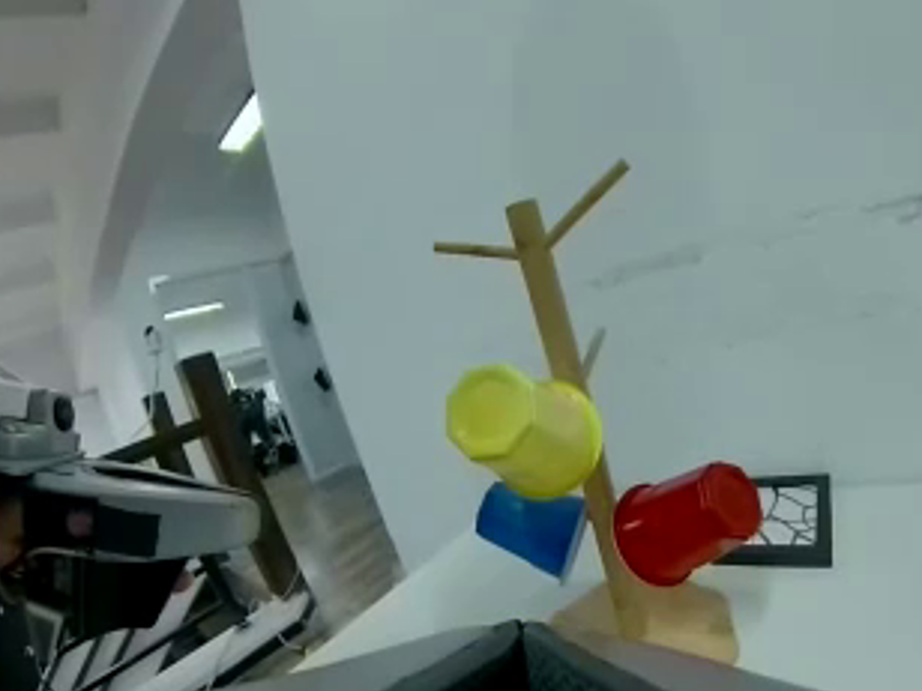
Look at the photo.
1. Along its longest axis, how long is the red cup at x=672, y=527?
9.2 cm
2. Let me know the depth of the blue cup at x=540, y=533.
31.6 cm
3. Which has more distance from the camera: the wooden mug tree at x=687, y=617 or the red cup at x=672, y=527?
The wooden mug tree
